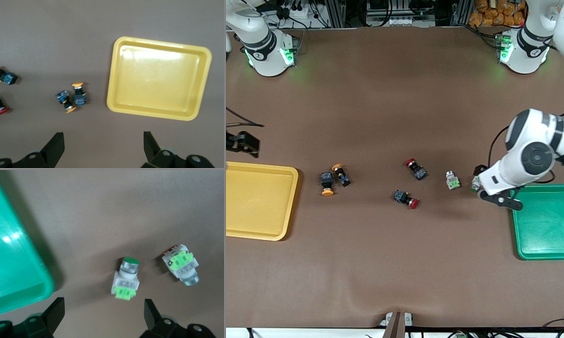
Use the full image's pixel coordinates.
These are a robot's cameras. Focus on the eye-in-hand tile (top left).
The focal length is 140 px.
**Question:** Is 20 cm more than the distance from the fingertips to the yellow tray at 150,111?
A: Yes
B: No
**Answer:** B

